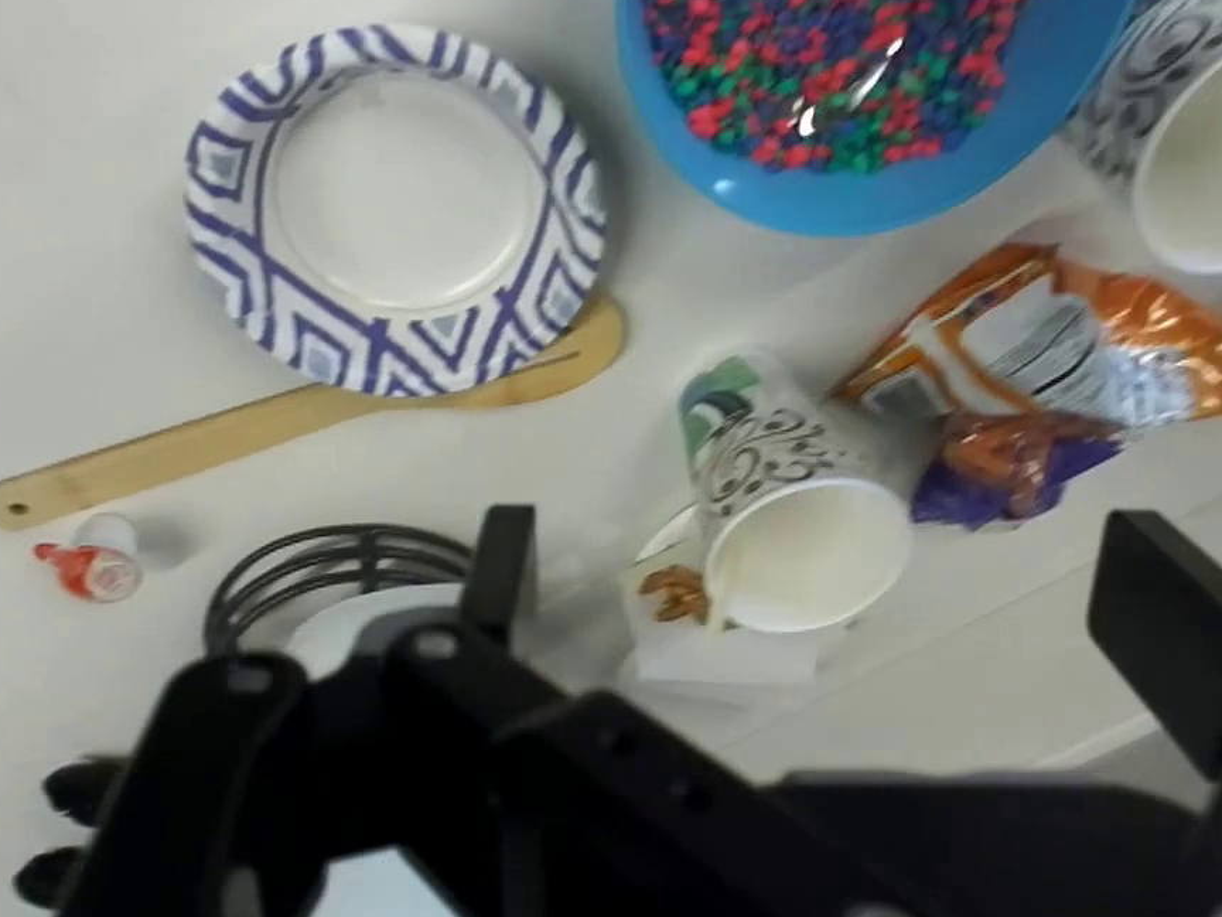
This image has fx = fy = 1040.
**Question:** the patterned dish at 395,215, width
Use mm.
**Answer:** 148 mm

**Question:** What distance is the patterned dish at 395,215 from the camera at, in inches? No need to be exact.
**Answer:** 16 in

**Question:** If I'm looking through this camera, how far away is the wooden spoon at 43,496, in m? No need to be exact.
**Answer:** 0.47 m

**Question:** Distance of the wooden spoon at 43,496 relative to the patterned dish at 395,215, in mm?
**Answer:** 212 mm

